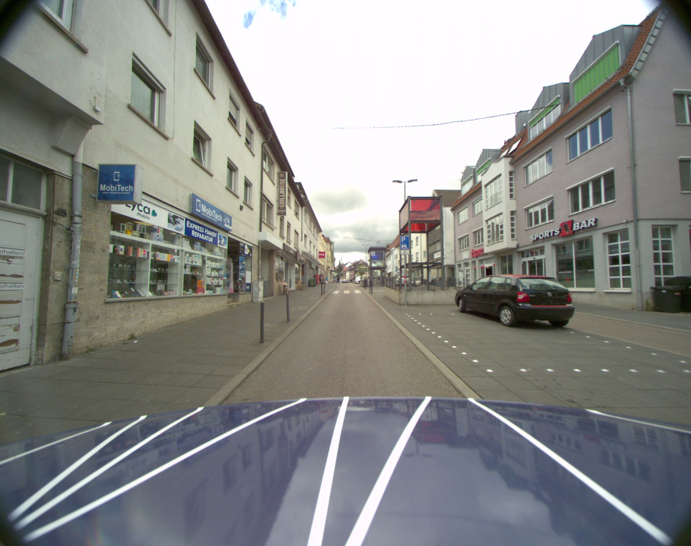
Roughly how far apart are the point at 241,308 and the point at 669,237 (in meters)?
18.7

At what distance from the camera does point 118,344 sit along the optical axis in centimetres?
498

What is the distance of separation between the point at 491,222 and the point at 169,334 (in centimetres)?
2217

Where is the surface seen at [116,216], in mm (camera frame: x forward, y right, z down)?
(4974, -4721, -1214)

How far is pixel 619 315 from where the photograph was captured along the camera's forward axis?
954 centimetres

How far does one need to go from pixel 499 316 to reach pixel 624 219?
9.54 metres

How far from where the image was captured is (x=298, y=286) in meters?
24.3

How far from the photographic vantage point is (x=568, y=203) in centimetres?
1367

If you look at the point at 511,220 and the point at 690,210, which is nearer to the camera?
the point at 690,210

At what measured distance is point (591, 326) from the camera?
25.5 ft

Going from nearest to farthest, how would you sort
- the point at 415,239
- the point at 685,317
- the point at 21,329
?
1. the point at 21,329
2. the point at 685,317
3. the point at 415,239

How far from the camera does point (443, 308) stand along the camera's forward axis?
1123 cm

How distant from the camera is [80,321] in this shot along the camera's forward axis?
14.0 ft

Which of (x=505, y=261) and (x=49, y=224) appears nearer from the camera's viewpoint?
(x=49, y=224)

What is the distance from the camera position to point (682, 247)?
10.3m

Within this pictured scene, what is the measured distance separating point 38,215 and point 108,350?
102 inches

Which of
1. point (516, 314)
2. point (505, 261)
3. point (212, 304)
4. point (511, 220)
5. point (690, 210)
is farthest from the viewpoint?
point (505, 261)

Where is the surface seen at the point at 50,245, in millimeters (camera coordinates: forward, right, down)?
(3830, -4672, -481)

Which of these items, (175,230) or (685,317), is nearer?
(175,230)

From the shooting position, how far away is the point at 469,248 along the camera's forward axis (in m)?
25.0

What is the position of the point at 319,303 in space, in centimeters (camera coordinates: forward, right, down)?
(1421, -161, 161)

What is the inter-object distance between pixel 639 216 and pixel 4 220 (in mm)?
18677

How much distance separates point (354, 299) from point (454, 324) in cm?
877
